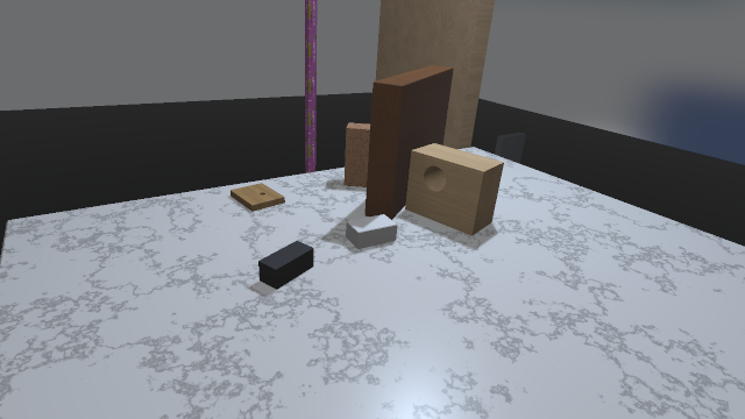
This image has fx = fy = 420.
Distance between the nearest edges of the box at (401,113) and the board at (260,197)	11.3cm
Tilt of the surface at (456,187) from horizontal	90 degrees
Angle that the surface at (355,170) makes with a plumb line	0 degrees
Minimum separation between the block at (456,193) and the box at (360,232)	7.1cm
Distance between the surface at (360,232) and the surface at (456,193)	13.7cm
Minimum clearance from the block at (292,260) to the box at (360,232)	5.9cm
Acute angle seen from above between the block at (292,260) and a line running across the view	56 degrees
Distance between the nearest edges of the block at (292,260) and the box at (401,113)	13.4cm
